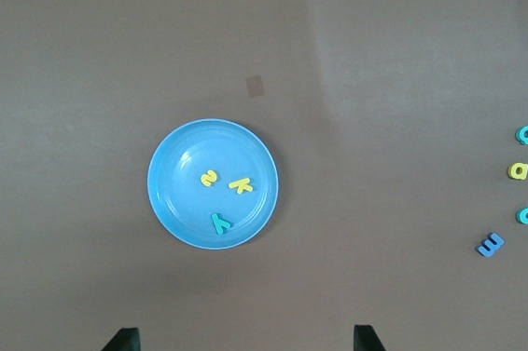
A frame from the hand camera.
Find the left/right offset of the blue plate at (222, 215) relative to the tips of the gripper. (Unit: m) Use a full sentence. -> The side offset from the fingertips to the blue plate at (222, 215) works out to 0.067m left.
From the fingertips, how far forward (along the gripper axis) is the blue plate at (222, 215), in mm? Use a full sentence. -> The gripper's remaining advance to be level with the blue plate at (222, 215) is 405mm.
